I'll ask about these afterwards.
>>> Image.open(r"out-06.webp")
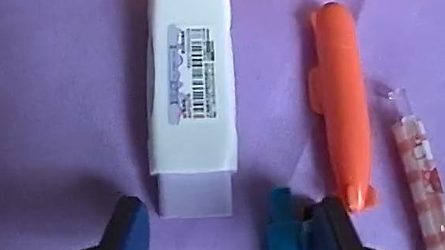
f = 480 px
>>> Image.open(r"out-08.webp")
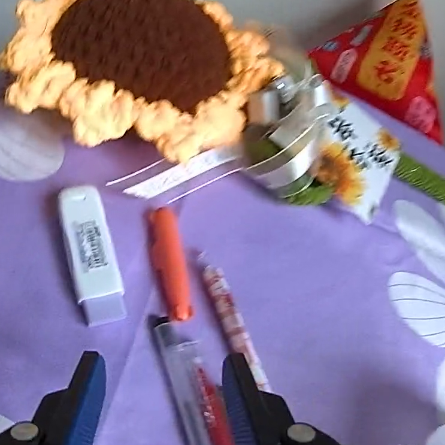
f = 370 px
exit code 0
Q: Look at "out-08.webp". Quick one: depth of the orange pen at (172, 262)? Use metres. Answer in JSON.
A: {"estimate_m": 0.191}
